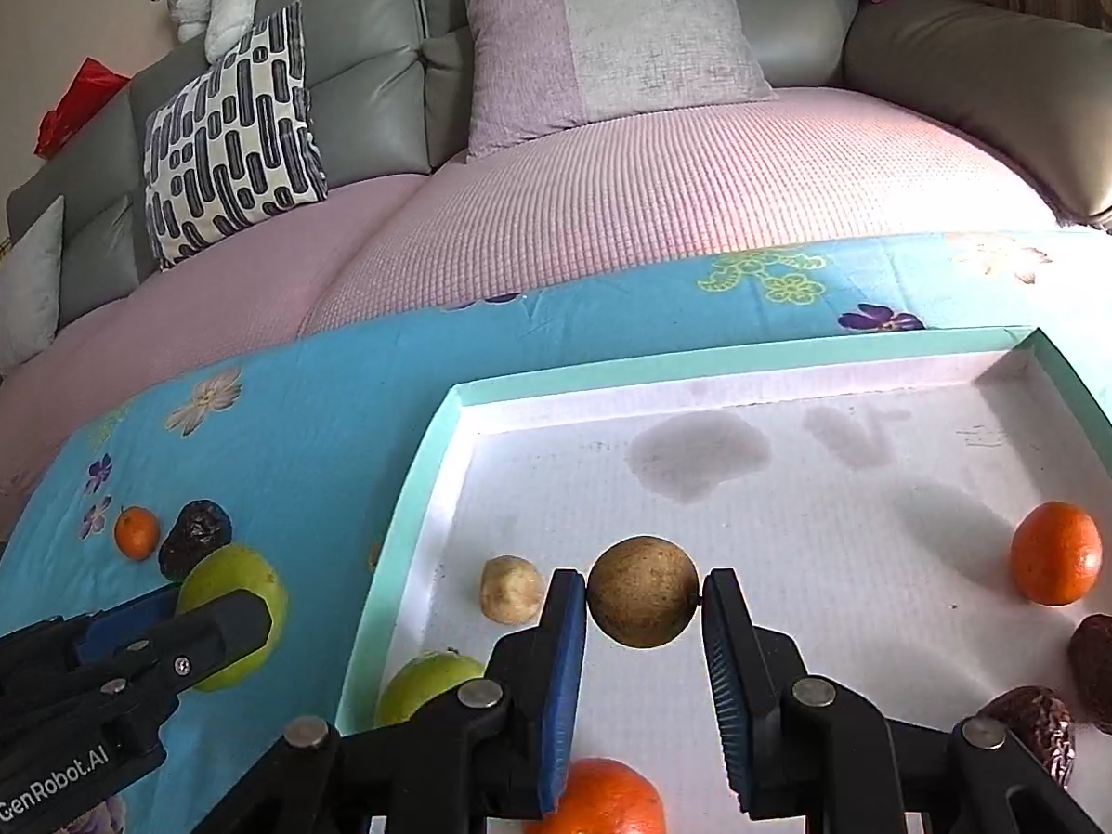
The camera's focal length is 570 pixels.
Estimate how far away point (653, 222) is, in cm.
42.0
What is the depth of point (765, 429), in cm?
24.6
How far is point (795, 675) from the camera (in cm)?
8.2
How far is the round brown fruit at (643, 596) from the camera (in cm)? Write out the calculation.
True size ≈ 2.4 cm
Opposite edges: (643, 536), (643, 647)
Size in the image = 647 − 536 = 111 px
Depth = focal length × true size ÷ size in the image = 570 × 2.4 ÷ 111 = 12.3 cm
